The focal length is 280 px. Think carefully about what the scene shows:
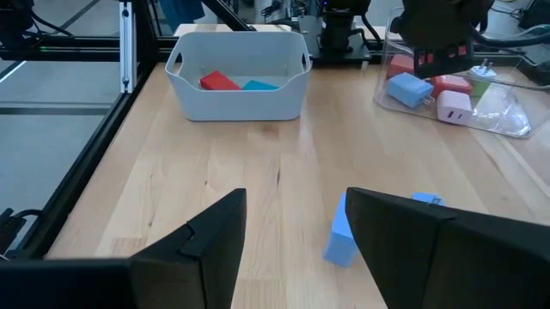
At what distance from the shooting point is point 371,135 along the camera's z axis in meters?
0.405

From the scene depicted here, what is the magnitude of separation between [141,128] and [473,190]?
1.478ft

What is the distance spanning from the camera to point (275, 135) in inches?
15.78

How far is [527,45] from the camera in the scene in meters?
0.563

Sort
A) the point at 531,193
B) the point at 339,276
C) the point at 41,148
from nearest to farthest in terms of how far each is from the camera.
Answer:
1. the point at 339,276
2. the point at 531,193
3. the point at 41,148

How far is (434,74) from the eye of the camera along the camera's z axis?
1.008 ft

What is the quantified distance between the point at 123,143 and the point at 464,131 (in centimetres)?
49.5

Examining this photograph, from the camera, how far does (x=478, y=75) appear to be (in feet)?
1.479

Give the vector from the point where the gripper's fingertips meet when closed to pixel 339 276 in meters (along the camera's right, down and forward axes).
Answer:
(0.050, 0.098, 0.154)

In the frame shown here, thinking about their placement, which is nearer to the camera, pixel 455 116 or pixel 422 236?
pixel 422 236

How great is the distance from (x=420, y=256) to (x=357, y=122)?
0.381 metres

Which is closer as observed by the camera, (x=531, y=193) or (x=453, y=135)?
(x=531, y=193)

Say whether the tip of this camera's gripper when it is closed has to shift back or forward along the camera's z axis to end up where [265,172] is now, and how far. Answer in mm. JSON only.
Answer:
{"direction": "forward", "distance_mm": 243}

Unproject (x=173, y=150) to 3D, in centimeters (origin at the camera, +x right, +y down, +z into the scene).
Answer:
(-13.7, -0.4, 37.7)

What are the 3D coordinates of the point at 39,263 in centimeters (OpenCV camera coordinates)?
(-2.9, 1.4, 3.4)

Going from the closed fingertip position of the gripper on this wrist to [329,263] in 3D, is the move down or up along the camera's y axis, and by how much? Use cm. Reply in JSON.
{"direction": "down", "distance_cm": 8.9}

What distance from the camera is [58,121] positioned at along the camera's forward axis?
165.4cm

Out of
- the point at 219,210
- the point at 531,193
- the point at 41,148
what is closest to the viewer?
the point at 219,210

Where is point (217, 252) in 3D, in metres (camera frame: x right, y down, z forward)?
(-0.014, 0.025, 0.069)

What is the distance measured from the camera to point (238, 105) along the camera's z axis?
1.279 ft

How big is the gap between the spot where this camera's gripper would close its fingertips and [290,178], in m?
0.237

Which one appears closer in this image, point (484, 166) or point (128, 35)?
point (484, 166)

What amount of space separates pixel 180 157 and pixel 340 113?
0.249m

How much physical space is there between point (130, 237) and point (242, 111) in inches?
8.41

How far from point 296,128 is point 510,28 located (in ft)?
11.834

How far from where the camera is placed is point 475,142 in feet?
1.307

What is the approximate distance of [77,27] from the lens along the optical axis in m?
2.641
